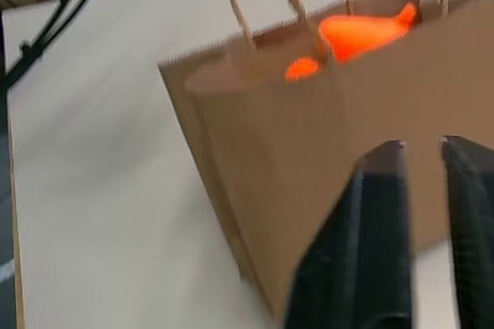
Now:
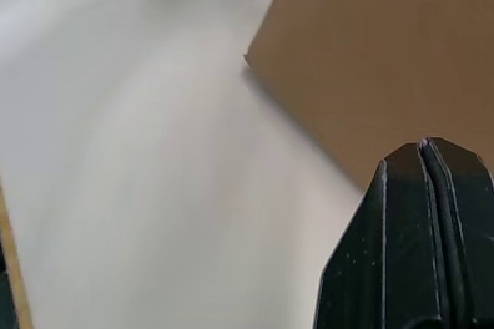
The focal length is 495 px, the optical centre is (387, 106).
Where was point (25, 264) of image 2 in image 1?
out of view
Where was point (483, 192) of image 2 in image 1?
on the gripper
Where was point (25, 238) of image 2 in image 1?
out of view
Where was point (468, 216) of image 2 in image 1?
on the gripper
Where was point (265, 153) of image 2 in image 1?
out of view
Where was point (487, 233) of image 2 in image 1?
on the gripper
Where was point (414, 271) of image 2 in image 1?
on the gripper
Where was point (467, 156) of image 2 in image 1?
on the gripper
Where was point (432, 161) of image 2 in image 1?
on the gripper
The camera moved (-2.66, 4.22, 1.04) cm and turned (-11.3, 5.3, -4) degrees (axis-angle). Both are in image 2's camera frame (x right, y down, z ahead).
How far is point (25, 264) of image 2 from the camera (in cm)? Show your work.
In image 1: out of view, so can't triangulate
Depth ≈ 24.5 cm
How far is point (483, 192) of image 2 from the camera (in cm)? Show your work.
In image 1: it moves with the camera, so can't triangulate
Depth ≈ 7.0 cm
